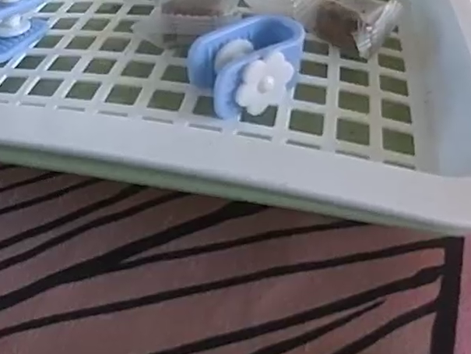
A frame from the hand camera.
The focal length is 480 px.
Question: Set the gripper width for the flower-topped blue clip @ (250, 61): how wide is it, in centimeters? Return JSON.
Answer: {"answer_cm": 3.7}

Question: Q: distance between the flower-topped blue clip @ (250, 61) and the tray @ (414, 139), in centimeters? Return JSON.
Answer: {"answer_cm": 6.0}

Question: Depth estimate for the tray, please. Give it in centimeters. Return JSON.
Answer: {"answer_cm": 14.8}

